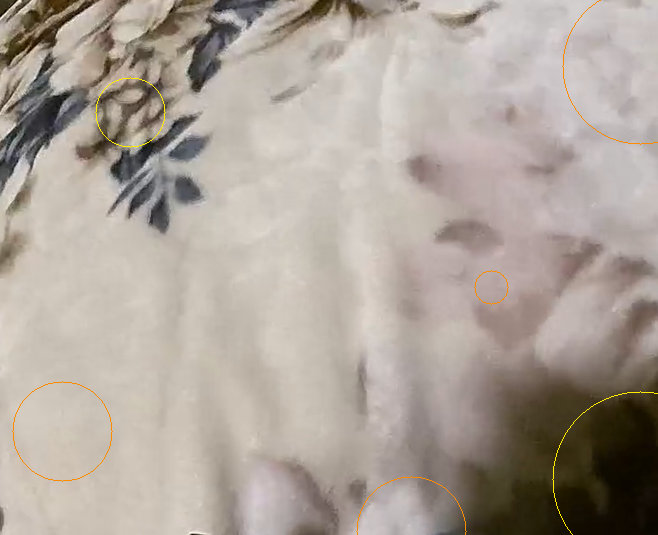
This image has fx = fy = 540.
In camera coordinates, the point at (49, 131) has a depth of 11.1 inches.
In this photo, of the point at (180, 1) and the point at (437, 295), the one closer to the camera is the point at (437, 295).
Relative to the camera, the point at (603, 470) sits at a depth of 4.4 inches.
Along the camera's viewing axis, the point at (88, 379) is 7.2 inches out.
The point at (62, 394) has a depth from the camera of 7.3 inches.
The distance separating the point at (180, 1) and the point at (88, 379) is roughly 9.3 inches.
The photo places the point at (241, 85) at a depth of 9.0 inches.
